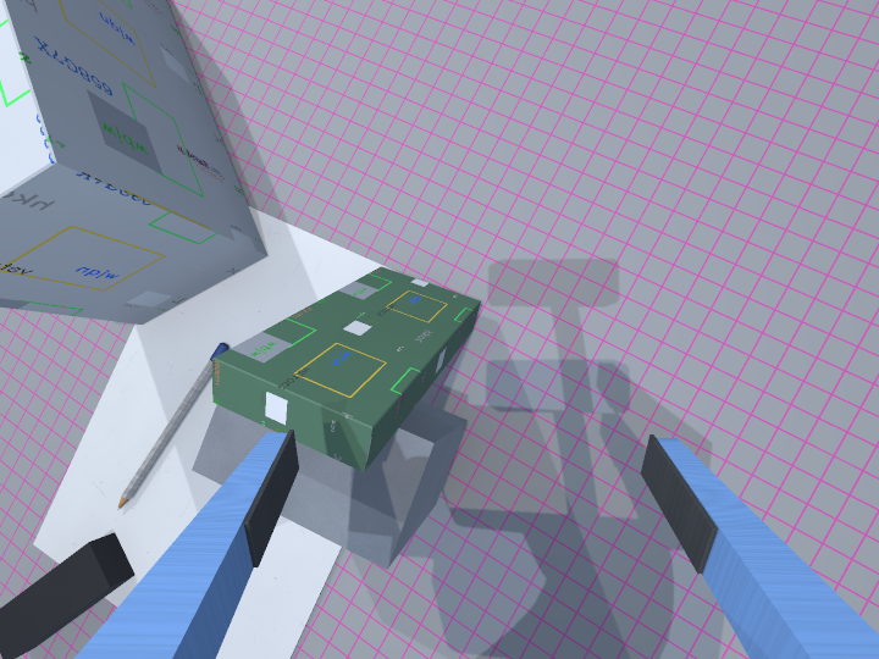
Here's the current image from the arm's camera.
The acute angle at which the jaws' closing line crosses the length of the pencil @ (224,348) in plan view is 56°.
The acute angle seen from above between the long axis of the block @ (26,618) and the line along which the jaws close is 36°.
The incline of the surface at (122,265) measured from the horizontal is 90°.
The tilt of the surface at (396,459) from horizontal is 0°.
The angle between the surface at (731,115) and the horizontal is 0°.
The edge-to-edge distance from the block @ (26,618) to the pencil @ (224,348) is 0.017 m.
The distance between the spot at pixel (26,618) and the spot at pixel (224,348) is 0.233 m.
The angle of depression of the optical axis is 77°.
